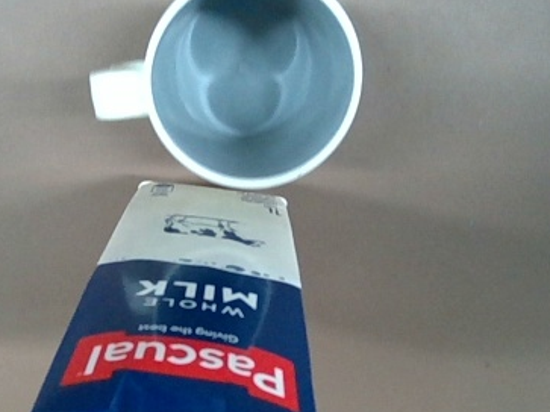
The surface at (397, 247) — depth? 35.8 centimeters from the camera.
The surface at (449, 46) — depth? 32.8 centimeters from the camera.
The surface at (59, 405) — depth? 12.4 centimeters from the camera.
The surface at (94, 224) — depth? 33.8 centimeters from the camera.
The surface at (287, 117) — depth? 31.4 centimeters from the camera.
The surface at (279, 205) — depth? 25.1 centimeters from the camera.
